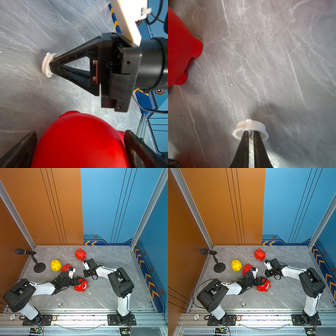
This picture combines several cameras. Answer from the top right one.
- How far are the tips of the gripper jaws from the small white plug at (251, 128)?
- About 0.7 cm
